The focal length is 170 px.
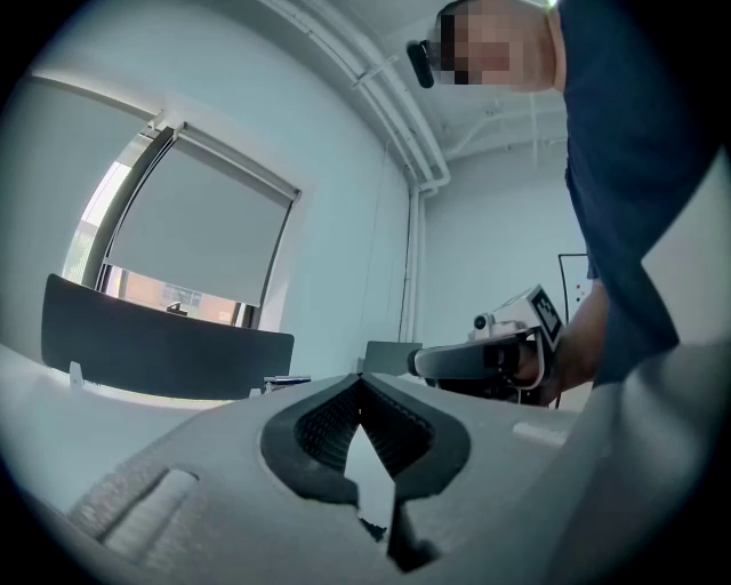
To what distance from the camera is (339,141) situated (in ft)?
3.244

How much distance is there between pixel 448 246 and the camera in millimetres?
1627

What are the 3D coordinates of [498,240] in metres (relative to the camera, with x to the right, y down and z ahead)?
(1.257, -0.470, 1.360)

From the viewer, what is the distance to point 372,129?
132.3 cm

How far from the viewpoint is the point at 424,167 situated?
1.561 metres

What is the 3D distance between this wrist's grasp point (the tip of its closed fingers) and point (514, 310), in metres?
0.158

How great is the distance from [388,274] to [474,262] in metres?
0.858

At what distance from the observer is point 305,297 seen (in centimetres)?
76.8

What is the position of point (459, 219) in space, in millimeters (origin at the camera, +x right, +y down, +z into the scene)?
(1001, -747, 1626)

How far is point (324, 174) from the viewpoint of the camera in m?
0.891

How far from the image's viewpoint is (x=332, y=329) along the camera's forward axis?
87.9cm

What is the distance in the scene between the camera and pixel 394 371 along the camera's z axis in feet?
3.643

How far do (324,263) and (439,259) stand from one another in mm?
1234

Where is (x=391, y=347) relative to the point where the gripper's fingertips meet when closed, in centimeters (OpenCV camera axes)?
(15.6, 31.4, 94.6)

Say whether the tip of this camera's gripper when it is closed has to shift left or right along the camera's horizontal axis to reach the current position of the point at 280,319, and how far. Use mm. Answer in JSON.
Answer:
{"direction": "left", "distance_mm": 358}

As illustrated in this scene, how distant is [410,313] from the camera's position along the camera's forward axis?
143.1cm

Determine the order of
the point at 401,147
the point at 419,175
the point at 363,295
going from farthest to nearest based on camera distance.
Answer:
the point at 419,175 → the point at 401,147 → the point at 363,295

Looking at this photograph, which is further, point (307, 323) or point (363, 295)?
point (363, 295)

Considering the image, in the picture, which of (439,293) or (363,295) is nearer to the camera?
(363,295)

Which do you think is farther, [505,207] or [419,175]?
[419,175]

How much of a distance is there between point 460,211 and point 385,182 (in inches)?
35.19

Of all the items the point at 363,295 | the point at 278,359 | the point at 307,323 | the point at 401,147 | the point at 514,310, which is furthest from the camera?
the point at 401,147

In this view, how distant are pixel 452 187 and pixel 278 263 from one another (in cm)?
208.1

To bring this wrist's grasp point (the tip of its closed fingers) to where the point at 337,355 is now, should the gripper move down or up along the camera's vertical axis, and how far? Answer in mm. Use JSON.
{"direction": "down", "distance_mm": 303}

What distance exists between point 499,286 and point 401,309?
2.931 feet

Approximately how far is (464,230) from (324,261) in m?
1.481

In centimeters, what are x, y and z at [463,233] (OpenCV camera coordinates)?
(99.3, -57.5, 157.1)
